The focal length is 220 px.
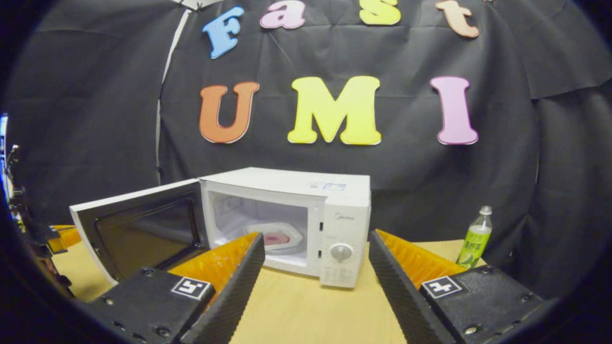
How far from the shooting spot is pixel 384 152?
677mm

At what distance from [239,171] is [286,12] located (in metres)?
0.831

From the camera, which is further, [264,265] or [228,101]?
[228,101]

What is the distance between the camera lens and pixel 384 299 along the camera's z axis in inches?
13.52

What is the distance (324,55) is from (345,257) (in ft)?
2.556

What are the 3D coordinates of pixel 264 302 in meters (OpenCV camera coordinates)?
(-0.084, 0.303, 0.346)

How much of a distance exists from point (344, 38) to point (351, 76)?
0.686 ft

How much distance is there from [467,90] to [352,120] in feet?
1.530

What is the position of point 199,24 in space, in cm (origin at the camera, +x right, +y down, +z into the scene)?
(-57.1, -84.8, 73.8)

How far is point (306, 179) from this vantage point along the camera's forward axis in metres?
0.549

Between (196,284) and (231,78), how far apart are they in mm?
895

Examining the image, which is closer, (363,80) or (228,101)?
(363,80)

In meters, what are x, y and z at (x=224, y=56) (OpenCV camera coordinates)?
(-0.367, -0.571, 0.755)

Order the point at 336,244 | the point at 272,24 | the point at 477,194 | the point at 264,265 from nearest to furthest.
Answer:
1. the point at 336,244
2. the point at 264,265
3. the point at 477,194
4. the point at 272,24

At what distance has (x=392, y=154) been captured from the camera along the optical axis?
667mm

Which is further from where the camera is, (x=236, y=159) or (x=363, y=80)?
(x=236, y=159)

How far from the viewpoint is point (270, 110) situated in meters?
0.767

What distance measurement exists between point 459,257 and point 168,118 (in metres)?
1.178

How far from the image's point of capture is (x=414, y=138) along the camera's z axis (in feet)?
2.094

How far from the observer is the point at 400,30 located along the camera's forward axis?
1.967 ft

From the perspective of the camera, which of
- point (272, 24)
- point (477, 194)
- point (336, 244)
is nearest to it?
point (336, 244)

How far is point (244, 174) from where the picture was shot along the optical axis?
0.600 m

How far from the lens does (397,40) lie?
0.617 metres
